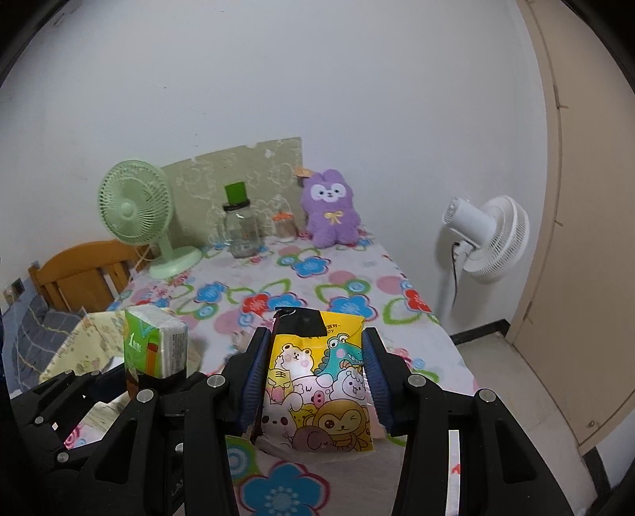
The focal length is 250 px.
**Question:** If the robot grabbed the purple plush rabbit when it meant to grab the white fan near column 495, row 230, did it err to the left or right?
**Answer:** Left

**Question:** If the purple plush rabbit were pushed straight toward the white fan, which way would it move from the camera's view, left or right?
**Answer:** Right

